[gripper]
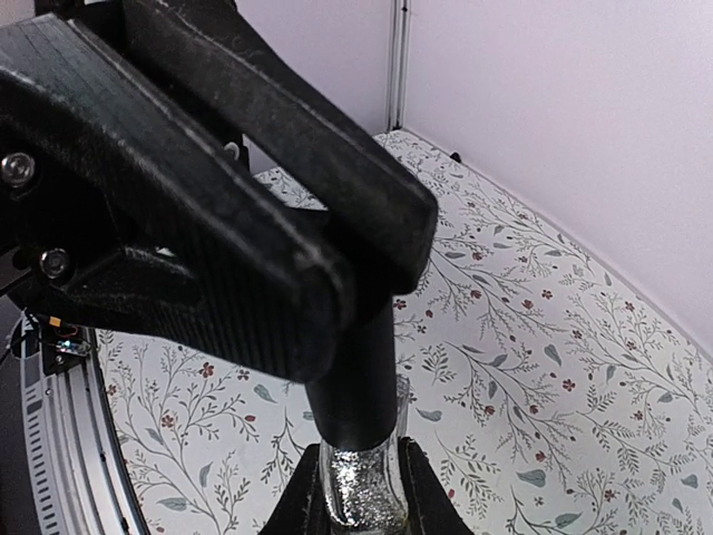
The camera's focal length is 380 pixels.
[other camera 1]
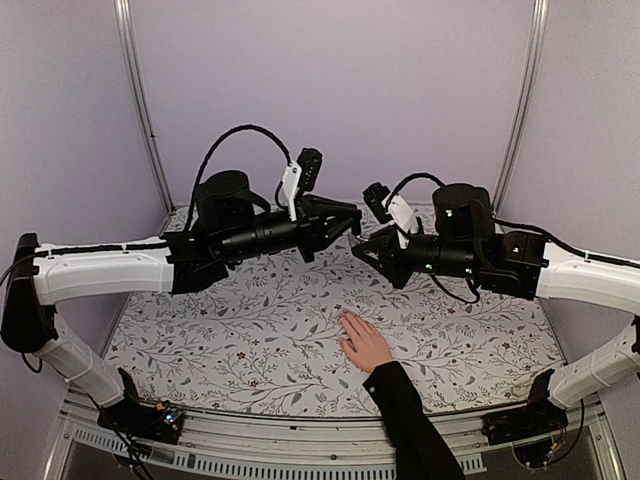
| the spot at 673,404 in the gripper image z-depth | 351 mm |
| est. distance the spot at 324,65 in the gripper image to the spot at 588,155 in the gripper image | 518 mm |
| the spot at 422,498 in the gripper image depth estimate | 65 mm |
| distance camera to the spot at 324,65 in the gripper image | 685 mm |
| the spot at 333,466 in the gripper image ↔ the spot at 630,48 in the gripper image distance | 588 mm |
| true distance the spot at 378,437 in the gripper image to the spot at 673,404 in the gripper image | 520 mm |
